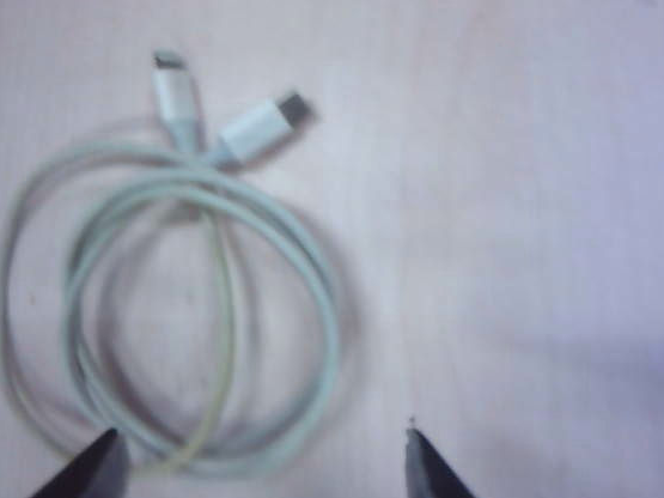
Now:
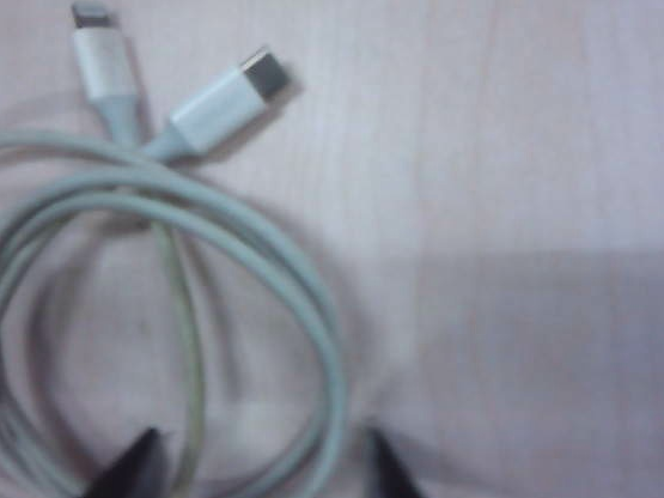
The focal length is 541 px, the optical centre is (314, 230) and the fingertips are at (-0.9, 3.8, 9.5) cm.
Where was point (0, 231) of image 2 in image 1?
[89, 216]
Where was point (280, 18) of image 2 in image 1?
[305, 67]
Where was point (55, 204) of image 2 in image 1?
[133, 195]
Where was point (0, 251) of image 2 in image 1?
[90, 230]
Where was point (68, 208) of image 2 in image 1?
[142, 198]
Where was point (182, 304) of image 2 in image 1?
[221, 276]
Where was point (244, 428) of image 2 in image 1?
[262, 378]
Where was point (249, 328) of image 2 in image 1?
[271, 300]
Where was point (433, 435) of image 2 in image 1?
[407, 384]
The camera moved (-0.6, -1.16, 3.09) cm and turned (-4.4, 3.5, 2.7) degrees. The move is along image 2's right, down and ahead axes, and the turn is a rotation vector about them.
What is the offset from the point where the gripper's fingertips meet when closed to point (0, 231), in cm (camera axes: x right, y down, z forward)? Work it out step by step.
Match in image 1: (89, 216)
Lens distortion: small
With the camera's turn undone = (89, 216) rotated by (4.4, -3.5, -2.7) degrees = (47, 185)
Disparity in x = 47 − 0 = 47 px
Pixels from centre = 47 − 314 = -267 px
Depth = (focal length × move right − pixels from centre × move ahead) / disparity = (541 × (-0.6) − (-267) × 3.09) / 47 = (-324.6 − (-825.03)) / 47 = 500.43 / 47 = 10.6 cm
Right of the camera = (x − centre x) × depth / focal length = (0 − 314) × 10.6 / 541 = -6.2 cm
Down from the camera = (y − centre y) × depth / focal length = (231 − 230) × 10.6 / 541 = 0.0 cm
Offset = (right, down, depth) − fingertips = (-6.2, 0.0, 10.6) − (-0.9, 3.8, 9.5) = (-5.3, -3.8, 1.1) cm
If I closed now, would that point be between the fingertips? no
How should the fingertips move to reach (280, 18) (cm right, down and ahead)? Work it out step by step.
Match in image 1: (305, 67)
Lens distortion: small
With the camera's turn undone = (305, 67) rotated by (4.4, -3.5, -2.7) degrees = (262, 21)
Disparity in x = 262 − 280 = -18 px
Pixels from centre = 262 − 314 = -52 px
Depth = (focal length × move right − pixels from centre × move ahead) / disparity = (541 × (-0.6) − (-52) × 3.09) / (-18) = (-324.6 − (-160.68)) / (-18) = -163.92 / (-18) = 9.1 cm
Right of the camera = (x − centre x) × depth / focal length = (280 − 314) × 9.1 / 541 = -0.6 cm
Down from the camera = (y − centre y) × depth / focal length = (18 − 230) × 9.1 / 541 = -3.6 cm
Offset = (right, down, depth) − fingertips = (-0.6, -3.6, 9.1) − (-0.9, 3.8, 9.5) = (0.3, -7.4, -0.4) cm
If I closed now, would that point be between the fingertips? no
